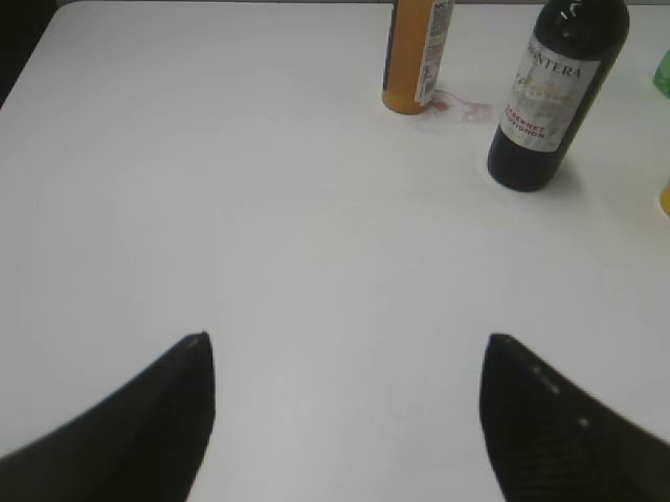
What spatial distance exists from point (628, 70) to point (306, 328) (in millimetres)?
482

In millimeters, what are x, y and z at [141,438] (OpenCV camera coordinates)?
(-31, 32, 81)

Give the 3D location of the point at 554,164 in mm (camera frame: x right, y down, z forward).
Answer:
(181, -60, 434)

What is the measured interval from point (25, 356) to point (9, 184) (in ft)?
0.562

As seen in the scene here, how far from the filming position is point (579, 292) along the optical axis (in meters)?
0.389

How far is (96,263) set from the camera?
39.0 cm

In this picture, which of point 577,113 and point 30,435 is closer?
point 30,435

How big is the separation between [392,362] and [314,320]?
61mm

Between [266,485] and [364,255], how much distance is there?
177 mm

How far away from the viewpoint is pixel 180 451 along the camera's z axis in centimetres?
9.9

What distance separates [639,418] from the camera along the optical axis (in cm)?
32.9

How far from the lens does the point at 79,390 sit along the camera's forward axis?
32.8 centimetres

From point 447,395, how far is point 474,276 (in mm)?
100

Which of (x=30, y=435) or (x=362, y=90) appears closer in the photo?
(x=30, y=435)

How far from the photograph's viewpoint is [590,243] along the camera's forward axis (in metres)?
0.419

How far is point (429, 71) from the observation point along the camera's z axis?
1.589ft

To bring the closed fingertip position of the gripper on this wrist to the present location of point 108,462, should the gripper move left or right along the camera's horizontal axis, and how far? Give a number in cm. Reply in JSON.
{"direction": "left", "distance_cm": 3.3}

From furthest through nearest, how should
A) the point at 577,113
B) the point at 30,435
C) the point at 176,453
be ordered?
the point at 577,113
the point at 30,435
the point at 176,453

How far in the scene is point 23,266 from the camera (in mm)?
386

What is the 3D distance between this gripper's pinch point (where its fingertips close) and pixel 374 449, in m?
0.215

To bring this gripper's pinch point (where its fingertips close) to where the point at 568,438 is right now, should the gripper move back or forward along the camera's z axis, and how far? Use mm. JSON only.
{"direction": "back", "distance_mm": 41}

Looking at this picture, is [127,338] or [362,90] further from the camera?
[362,90]

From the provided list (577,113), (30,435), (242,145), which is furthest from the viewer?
(242,145)

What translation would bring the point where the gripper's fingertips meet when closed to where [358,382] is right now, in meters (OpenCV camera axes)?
(0.011, 0.064, 0.217)

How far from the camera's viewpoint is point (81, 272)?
384mm

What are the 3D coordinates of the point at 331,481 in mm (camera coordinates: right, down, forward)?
(-4, 142, 299)

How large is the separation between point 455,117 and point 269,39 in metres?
0.238
